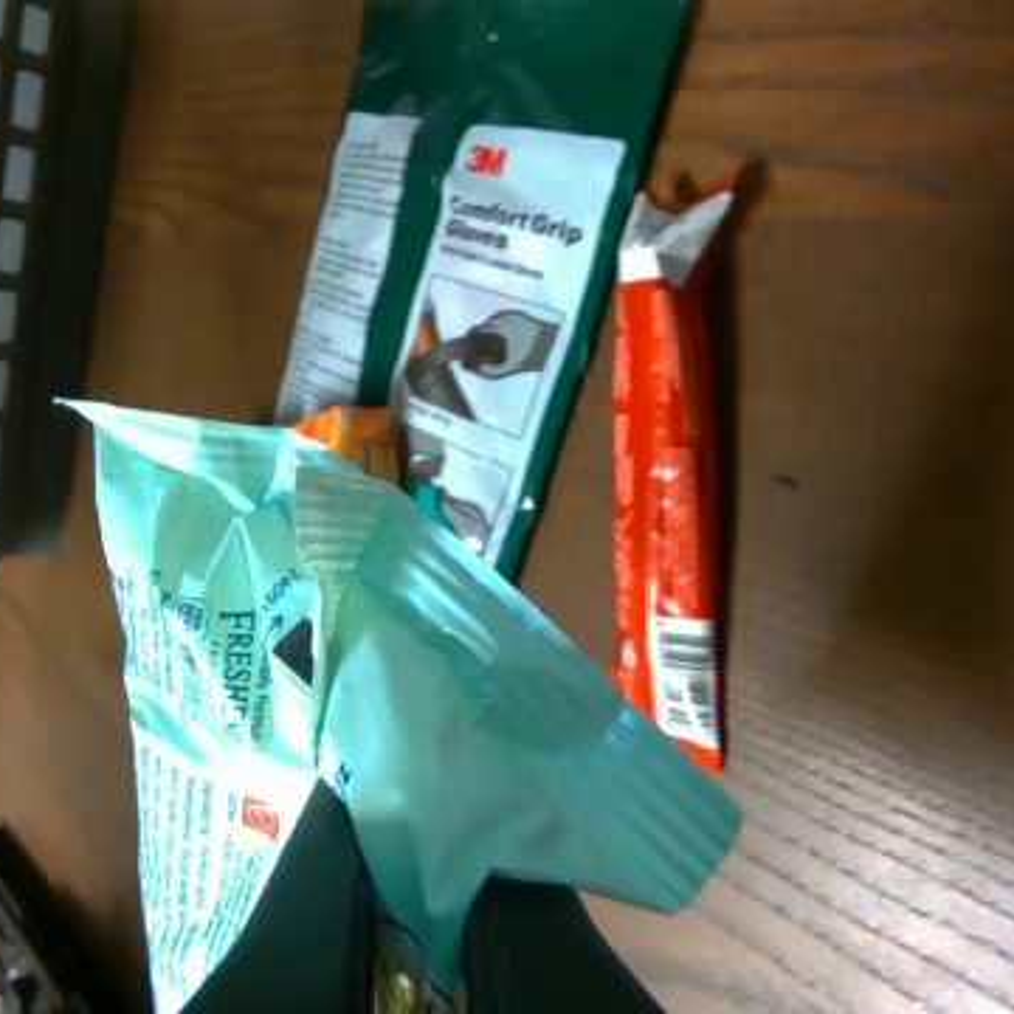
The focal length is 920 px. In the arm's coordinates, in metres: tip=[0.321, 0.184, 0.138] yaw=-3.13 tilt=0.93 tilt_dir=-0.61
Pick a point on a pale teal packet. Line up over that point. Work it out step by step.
Pale teal packet: pixel (494, 759)
Going straight down, the gripper lands at: (920, 695)
Error right in the picture ≈ 0.017 m, ignoring height (the point only appears left of the landing spot because of the viewpoint)
Error up in the picture ≈ 0.011 m, ignoring height (the point only appears below the landing spot because of the viewpoint)
Picture right, in the arm's axes = (cos(yaw), sin(yaw)) = (cos(-3.13), sin(-3.13)) = (-1.000, -0.012)
Picture up, in the arm's axes = (-sin(yaw), cos(yaw)) = (0.012, -1.000)
Move = error right * picture right + error up * picture up = 0.017 * (-1.000, -0.012) + 0.011 * (0.012, -1.000) = (-0.017, -0.011) m
New position = tip + move = (0.321, 0.184) + (-0.017, -0.011) = (0.304, 0.173) m
Distance to move = sqrt((-0.017)^2 + (-0.011)^2) = 0.02025 m
Lined up before moving (within 0.02 m)? 0.02025 >= 0.02, so no
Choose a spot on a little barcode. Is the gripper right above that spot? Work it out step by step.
Little barcode: pixel (680, 635)
Going straight down, the gripper lands at: (920, 695)
Error right in the picture ≈ -0.052 m
Error up in the picture ≈ 0.010 m
Picture right, in the arm's axes = (cos(yaw), sin(yaw)) = (cos(-3.13), sin(-3.13)) = (-1.000, -0.012)
Picture up, in the arm's axes = (-sin(yaw), cos(yaw)) = (0.012, -1.000)
Move = error right * picture right + error up * picture up = -0.052 * (-1.000, -0.012) + 0.010 * (0.012, -1.000) = (0.052, -0.009) m
New position = tip + move = (0.321, 0.184) + (0.052, -0.009) = (0.373, 0.175) m
Distance to move = sqrt(0.052^2 + (-0.009)^2) = 0.053 m
Lined up (within 0.02 m)? 0.053 >= 0.02, so no
